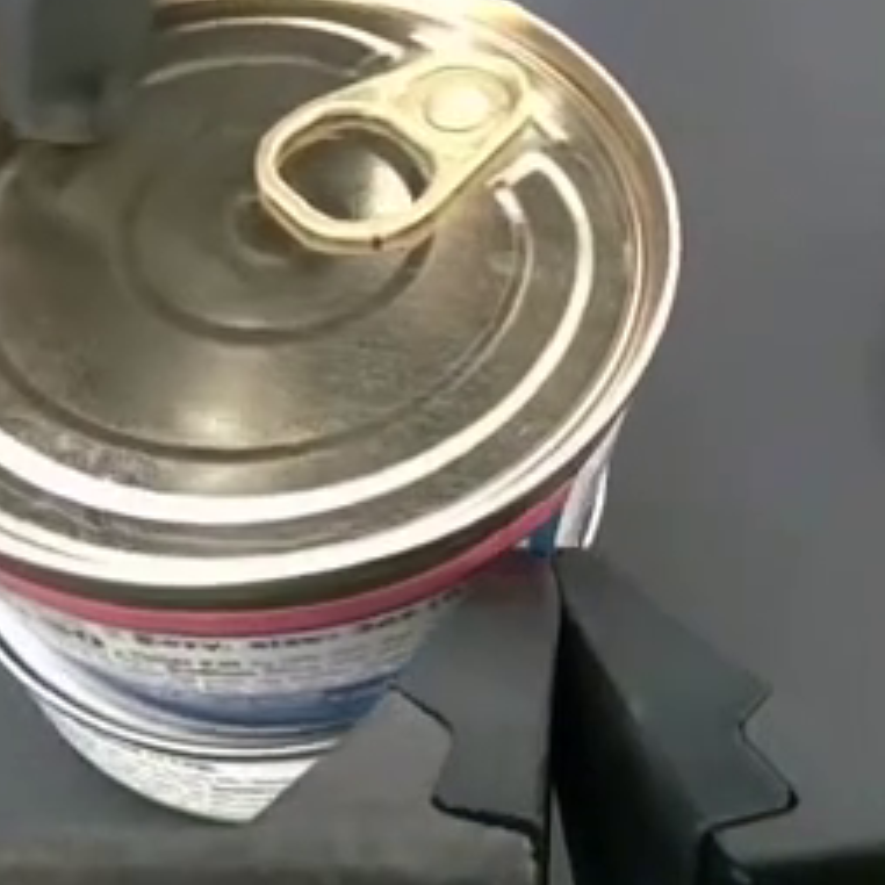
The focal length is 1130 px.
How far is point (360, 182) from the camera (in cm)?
12.0
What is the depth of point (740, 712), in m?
0.071
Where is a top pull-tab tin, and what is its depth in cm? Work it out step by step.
Position in the image: (444, 106)
Endpoints: (269, 210), (530, 102)
Size in pixels = √((530 − 269)² + (210 − 102)²) = 282 px
True size ≈ 3.1 cm
Depth = focal length × true size / size in pixels = 1130 × 3.1 / 282 = 12.4 cm
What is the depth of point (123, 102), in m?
0.125
